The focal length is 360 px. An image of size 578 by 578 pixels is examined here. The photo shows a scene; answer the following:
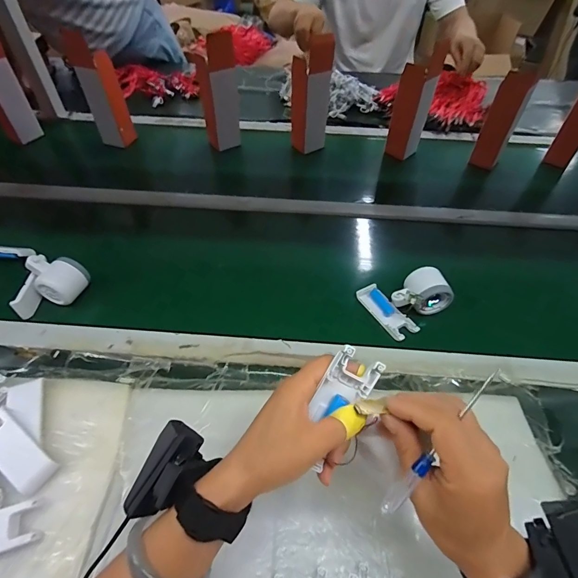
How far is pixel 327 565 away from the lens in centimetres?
35.1

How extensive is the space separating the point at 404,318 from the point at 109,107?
0.80 m

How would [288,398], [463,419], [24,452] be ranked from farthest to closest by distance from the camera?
[24,452] → [288,398] → [463,419]

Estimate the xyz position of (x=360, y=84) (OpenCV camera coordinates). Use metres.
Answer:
(0.211, -0.602, 1.062)

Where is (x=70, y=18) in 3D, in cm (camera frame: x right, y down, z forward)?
(-62.0, -76.7, 102.1)

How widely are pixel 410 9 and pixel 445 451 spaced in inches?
59.15

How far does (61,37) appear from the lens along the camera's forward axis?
1.18 metres

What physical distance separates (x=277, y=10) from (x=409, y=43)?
513mm

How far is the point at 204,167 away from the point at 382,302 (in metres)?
0.69

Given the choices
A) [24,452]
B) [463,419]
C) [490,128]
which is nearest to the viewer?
[463,419]

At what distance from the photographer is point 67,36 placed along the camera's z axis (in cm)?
120.2

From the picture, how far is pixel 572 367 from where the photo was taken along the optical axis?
493 millimetres

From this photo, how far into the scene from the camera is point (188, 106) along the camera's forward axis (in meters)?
1.08

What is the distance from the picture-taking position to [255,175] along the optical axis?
0.92 metres

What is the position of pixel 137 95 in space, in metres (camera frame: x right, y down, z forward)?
(-0.442, -0.564, 1.052)

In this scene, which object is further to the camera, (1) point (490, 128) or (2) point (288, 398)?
(1) point (490, 128)

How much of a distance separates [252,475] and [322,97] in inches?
31.00

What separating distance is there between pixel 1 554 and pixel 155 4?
56.03 inches

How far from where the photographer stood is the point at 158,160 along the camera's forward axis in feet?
3.29

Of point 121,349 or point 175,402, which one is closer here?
point 175,402

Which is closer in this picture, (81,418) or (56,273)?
(81,418)

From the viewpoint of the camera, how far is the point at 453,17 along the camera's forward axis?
46.75 inches

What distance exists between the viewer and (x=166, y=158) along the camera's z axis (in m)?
1.00
